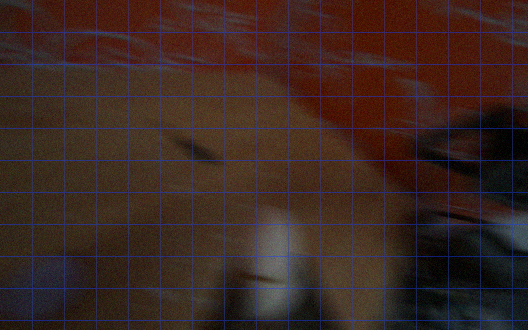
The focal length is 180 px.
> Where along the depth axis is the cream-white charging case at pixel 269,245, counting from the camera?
approximately 70 millimetres
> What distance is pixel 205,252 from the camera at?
approximately 261 millimetres
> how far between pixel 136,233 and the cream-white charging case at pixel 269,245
approximately 256 millimetres
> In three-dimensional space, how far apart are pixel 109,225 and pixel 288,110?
approximately 552 millimetres
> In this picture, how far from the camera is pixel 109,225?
approximately 240 millimetres
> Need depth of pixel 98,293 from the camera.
approximately 197 millimetres
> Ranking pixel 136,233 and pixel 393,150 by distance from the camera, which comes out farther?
pixel 393,150
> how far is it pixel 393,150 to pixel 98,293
approximately 766 millimetres
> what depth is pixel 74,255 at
approximately 210 millimetres
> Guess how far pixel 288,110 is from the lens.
approximately 653 millimetres
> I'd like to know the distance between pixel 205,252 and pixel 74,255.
approximately 143 millimetres
